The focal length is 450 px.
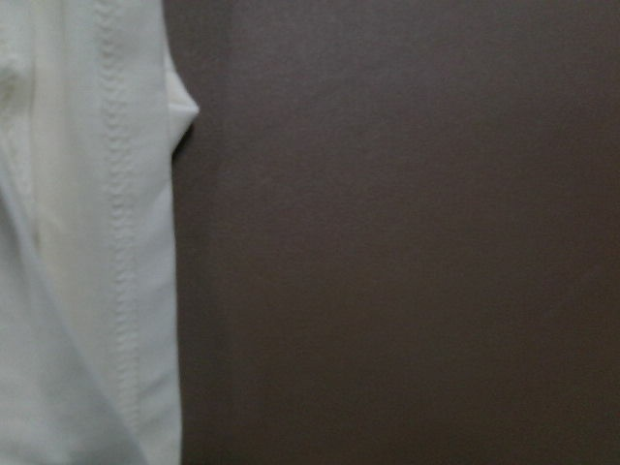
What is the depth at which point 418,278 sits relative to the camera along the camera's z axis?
165mm

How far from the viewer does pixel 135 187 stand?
141 millimetres

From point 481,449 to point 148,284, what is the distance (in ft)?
0.458

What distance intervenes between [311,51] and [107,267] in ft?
0.322

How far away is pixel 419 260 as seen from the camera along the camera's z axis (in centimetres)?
16.5

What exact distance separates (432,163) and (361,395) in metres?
0.089

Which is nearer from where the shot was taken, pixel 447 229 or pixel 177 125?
pixel 177 125

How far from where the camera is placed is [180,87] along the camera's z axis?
14.6 centimetres

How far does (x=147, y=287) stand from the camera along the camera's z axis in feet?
0.474

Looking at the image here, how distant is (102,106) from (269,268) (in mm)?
73

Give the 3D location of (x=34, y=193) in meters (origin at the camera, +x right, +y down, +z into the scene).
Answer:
(-0.085, -0.012, 0.137)

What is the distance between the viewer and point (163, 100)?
14.3 cm

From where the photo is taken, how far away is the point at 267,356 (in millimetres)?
155

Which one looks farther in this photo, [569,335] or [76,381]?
[569,335]

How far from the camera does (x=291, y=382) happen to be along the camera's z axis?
0.516ft

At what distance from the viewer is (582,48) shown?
0.574 feet

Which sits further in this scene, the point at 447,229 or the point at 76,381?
the point at 447,229

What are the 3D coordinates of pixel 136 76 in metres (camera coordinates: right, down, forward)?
(-0.055, -0.048, 0.140)

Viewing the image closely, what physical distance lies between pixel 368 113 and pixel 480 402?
118 millimetres

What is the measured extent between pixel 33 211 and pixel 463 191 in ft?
0.478

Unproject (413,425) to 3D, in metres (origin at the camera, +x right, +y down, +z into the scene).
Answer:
(0.038, 0.073, 0.167)
